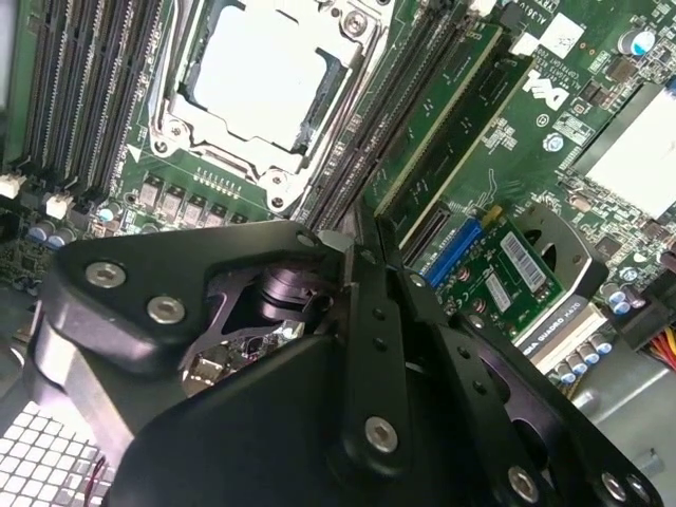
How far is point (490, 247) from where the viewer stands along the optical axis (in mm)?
178

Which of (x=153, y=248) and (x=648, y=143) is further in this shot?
(x=648, y=143)

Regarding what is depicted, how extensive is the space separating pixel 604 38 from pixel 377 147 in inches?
3.75

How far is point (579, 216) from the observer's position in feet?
0.649

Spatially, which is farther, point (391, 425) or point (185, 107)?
point (185, 107)

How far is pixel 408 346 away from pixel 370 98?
0.348 ft

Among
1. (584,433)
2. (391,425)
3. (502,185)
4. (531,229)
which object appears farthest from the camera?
(502,185)

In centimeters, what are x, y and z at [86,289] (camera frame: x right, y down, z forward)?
(-4.1, 0.7, 6.8)

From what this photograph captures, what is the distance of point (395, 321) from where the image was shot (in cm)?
9.7

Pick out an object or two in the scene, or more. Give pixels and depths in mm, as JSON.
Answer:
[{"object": "processor socket", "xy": [259, 74], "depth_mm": 160}, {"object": "small white sticker", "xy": [562, 35], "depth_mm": 158}]

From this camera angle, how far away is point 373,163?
184mm

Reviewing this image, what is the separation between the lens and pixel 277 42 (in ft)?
0.507

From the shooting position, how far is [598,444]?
0.301 ft

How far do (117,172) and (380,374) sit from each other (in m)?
0.166

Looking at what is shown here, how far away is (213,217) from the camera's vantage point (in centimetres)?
19.4

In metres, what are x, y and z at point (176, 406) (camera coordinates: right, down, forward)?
(-0.024, 0.024, 0.064)

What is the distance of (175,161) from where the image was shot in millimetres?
186

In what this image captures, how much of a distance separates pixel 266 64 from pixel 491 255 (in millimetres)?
118
